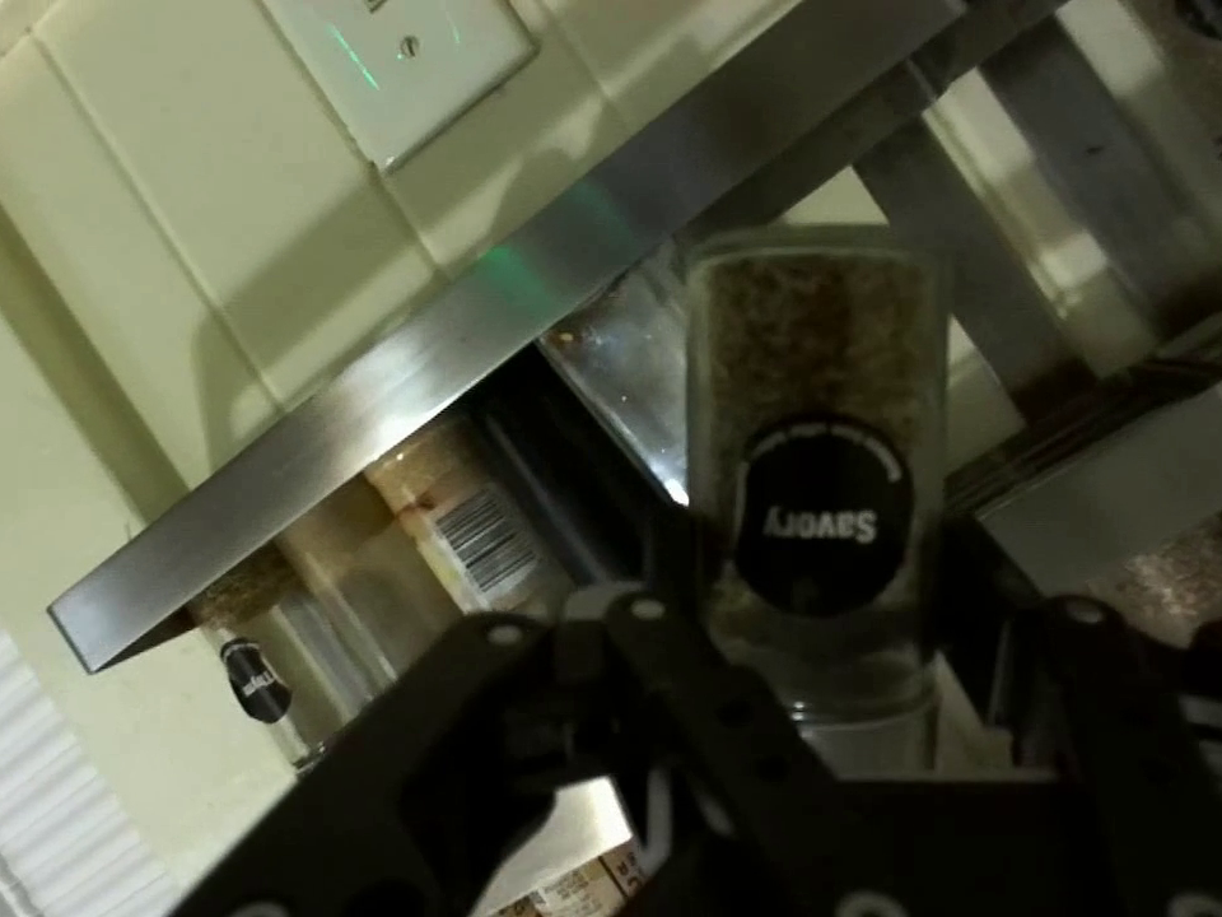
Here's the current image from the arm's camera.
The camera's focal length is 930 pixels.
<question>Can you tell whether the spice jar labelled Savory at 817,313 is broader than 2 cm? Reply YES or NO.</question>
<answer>YES.</answer>
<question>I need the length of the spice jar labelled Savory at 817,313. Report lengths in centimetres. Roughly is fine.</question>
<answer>Roughly 7 cm.</answer>
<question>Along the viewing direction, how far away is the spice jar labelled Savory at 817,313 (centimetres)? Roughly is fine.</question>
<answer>I'd say 14 cm.</answer>
